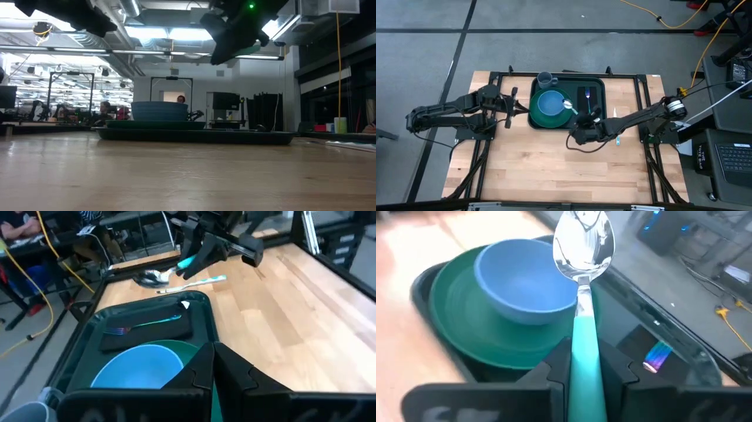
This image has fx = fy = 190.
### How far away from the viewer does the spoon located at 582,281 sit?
12.4 centimeters

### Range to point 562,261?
12.9 centimeters

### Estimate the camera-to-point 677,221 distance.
267.2 centimeters

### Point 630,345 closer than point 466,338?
no

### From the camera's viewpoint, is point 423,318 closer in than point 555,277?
yes

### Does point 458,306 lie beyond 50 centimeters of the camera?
no

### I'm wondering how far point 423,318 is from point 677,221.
329.7 centimeters

